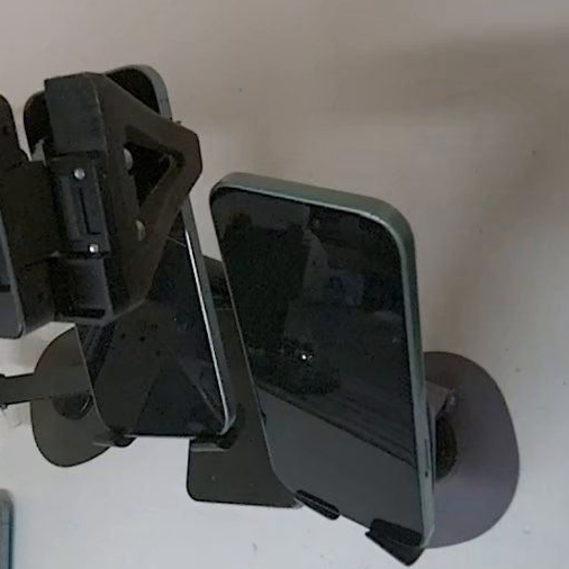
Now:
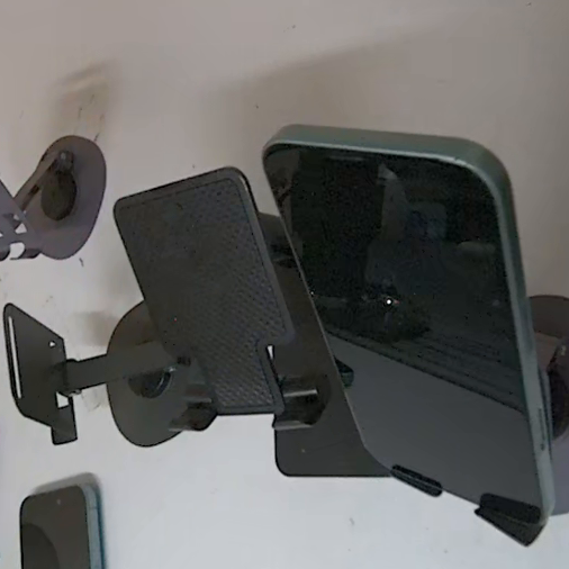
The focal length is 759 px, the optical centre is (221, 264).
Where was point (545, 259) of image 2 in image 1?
[442, 319]
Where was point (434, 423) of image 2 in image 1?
[335, 449]
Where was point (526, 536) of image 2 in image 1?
[409, 557]
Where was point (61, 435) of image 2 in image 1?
out of view
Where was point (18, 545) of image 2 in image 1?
out of view
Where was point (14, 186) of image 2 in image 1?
out of view
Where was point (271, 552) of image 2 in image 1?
out of view
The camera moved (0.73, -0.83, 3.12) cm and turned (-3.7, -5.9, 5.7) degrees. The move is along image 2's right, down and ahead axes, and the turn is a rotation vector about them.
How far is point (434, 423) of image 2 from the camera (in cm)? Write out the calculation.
Match in image 1: (335, 449)
Lens distortion: small, but non-square pixels can throw off triangulation
Estimated depth ≈ 25.3 cm
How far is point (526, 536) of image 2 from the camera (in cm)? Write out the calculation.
Match in image 1: (409, 557)
Lens distortion: small, but non-square pixels can throw off triangulation
Estimated depth ≈ 25.6 cm
